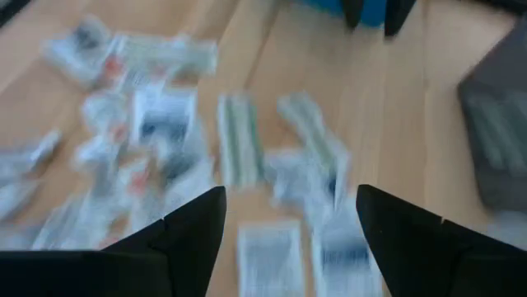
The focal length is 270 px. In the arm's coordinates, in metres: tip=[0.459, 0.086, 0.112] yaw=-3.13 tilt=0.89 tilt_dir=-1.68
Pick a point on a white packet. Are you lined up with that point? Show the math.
White packet: pixel (269, 251)
Spot straight below the gripper: (258, 244)
Gap right in the image ≈ 0.008 m
Gap up in the image ≈ -0.005 m
Image right, in the arm's axes = (cos(yaw), sin(yaw)) = (cos(-3.13), sin(-3.13)) = (-1.000, -0.012)
Image up, in the arm's axes = (-sin(yaw), cos(yaw)) = (0.012, -1.000)
Move = gap right * image right + gap up * image up = 0.008 * (-1.000, -0.012) + (-0.005) * (0.012, -1.000) = (-0.008, 0.005) m
Goal = tip + move = (0.459, 0.086) + (-0.008, 0.005) = (0.451, 0.091) m
Distance to move = sqrt((-0.008)^2 + 0.005^2) = 0.009 m
Lined up (within 0.02 m)? 0.009 < 0.02, so yes
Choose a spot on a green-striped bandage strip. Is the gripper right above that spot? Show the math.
Green-striped bandage strip: pixel (242, 163)
Spot straight below the gripper: (258, 244)
Gap right in the image ≈ -0.015 m
Gap up in the image ≈ 0.064 m
Image right, in the arm's axes = (cos(yaw), sin(yaw)) = (cos(-3.13), sin(-3.13)) = (-1.000, -0.012)
Image up, in the arm's axes = (-sin(yaw), cos(yaw)) = (0.012, -1.000)
Move = gap right * image right + gap up * image up = -0.015 * (-1.000, -0.012) + 0.064 * (0.012, -1.000) = (0.016, -0.064) m
Goal = tip + move = (0.459, 0.086) + (0.016, -0.064) = (0.475, 0.022) m
Distance to move = sqrt(0.016^2 + (-0.064)^2) = 0.066 m
Lined up (within 0.02 m)? 0.066 >= 0.02, so no
